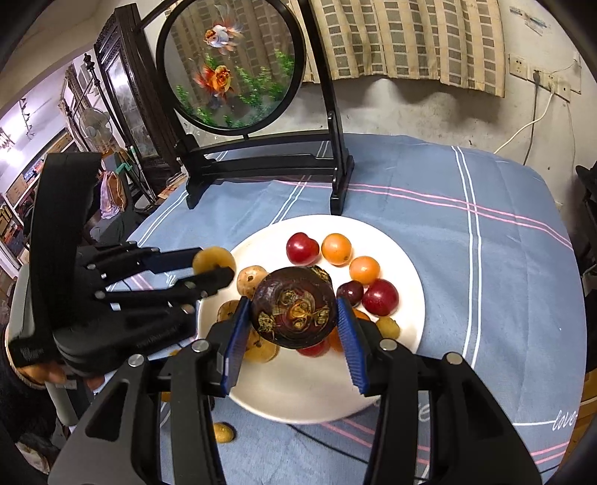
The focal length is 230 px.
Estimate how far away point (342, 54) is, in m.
0.58
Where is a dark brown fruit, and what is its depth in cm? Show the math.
Pixel: (293, 307)
Opposite edges: (251, 307), (335, 307)
Span in the image = 335 − 251 = 84 px
True span ≈ 4.2 cm
Distance from the camera = focal length × true span ÷ span in the image = 230 × 4.2 ÷ 84 = 11.5 cm
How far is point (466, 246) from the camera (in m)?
0.24
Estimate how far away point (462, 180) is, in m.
0.31
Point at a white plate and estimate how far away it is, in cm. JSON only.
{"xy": [295, 388], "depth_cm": 20.0}
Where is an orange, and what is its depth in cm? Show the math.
Pixel: (336, 248)
Opposite edges: (322, 242), (350, 256)
Span in the image = √((350 − 322)² + (256 − 242)²) = 31 px
True span ≈ 3.8 cm
Distance from the camera = focal length × true span ÷ span in the image = 230 × 3.8 ÷ 31 = 28.2 cm
